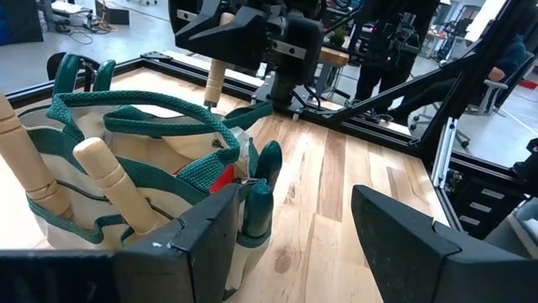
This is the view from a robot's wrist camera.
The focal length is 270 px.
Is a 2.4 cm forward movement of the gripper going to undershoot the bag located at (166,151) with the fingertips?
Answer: Yes
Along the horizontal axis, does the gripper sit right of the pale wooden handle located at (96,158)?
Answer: Yes
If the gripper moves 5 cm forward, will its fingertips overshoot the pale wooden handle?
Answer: Yes
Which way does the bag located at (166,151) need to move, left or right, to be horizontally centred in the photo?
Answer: Right
